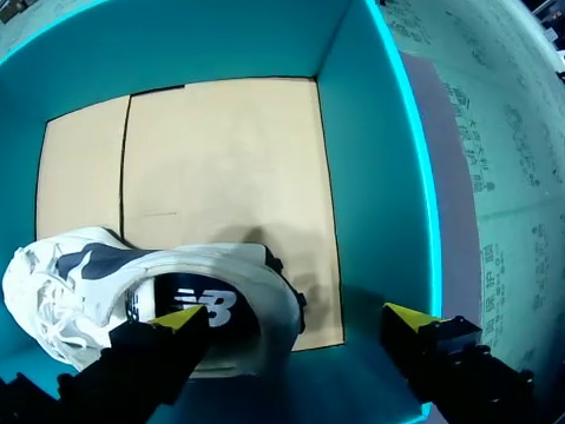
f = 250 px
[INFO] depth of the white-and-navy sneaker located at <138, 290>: 12.5 cm
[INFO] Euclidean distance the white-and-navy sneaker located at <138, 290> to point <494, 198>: 181.2 cm
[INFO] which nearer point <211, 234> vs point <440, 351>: Point <440, 351>
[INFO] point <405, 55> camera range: 28.9 cm
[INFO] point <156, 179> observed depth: 22.0 cm
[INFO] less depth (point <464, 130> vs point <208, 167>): Point <208, 167>
